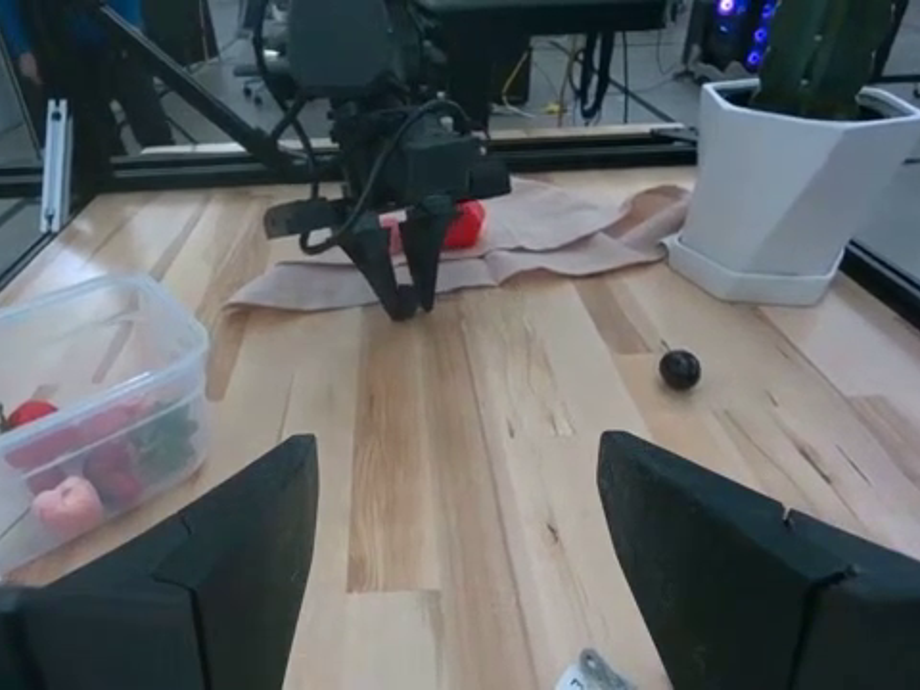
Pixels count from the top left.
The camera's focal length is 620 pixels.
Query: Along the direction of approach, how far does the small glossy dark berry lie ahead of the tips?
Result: 27.2 centimetres
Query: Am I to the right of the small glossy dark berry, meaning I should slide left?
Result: no
